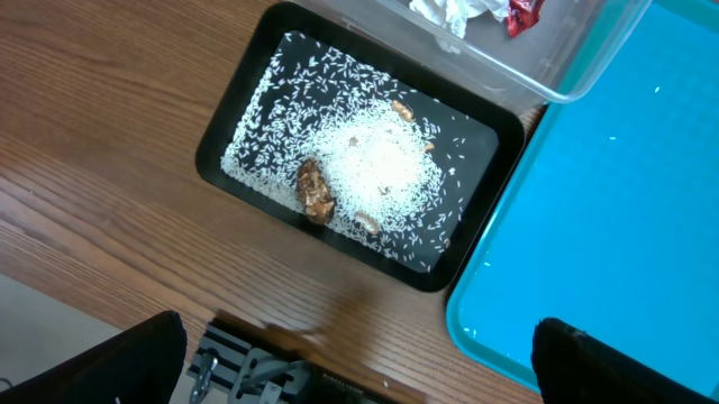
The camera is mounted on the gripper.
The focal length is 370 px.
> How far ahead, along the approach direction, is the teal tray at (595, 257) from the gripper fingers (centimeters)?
23.8 cm
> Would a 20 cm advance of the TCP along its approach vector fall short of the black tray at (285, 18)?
Yes
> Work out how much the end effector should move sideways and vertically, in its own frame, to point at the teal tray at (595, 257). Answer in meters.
Right: 0.241 m, then down: 0.141 m
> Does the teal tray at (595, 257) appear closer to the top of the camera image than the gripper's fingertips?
Yes
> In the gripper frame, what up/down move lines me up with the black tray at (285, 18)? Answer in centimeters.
Up: 7.8 cm
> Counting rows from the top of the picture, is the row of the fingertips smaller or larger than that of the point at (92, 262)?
Larger
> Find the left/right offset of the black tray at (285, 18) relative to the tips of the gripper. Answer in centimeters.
Left: 7.3 cm
